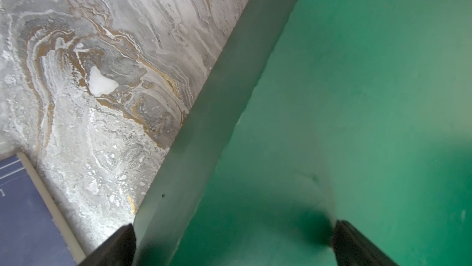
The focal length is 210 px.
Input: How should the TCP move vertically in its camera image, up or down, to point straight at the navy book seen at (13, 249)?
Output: Down
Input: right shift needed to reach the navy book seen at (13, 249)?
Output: No
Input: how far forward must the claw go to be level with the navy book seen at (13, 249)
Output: 0.021 m
